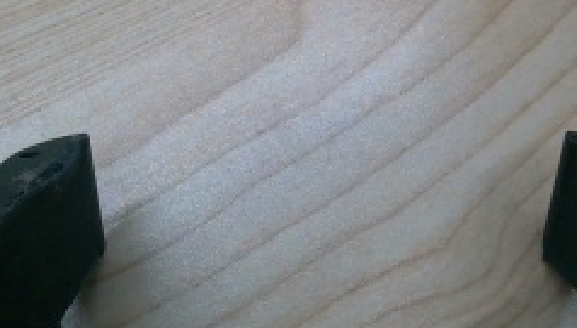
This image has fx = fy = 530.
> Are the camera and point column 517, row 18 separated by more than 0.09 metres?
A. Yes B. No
A. Yes
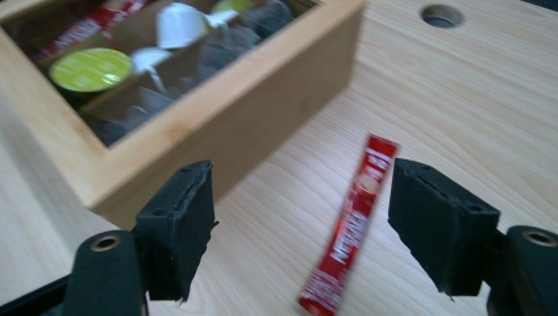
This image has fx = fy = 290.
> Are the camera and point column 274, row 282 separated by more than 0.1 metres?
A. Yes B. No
A. Yes
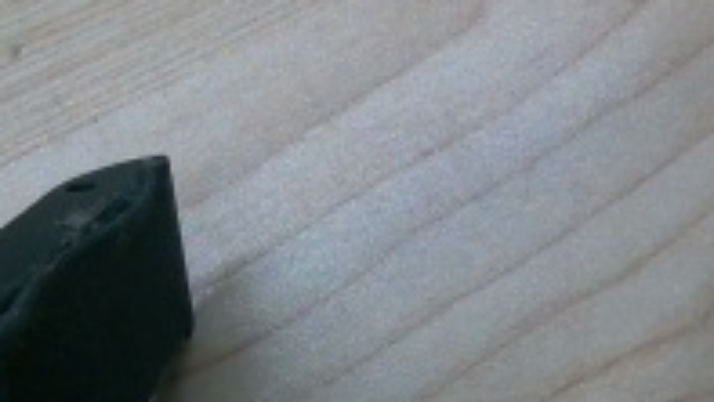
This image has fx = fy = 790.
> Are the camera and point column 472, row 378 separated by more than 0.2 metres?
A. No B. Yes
A. No
